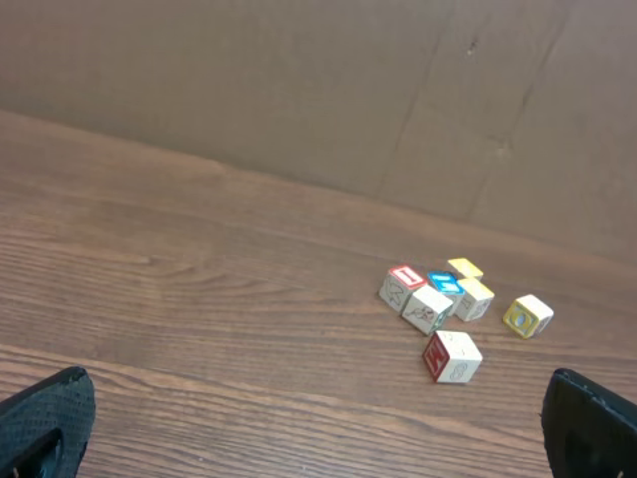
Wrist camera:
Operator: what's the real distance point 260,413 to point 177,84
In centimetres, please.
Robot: 45.0
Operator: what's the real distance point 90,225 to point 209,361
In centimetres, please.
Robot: 19.5
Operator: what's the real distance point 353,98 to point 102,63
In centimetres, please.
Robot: 32.9
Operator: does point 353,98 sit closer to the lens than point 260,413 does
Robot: Nope
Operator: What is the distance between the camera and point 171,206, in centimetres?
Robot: 46.8
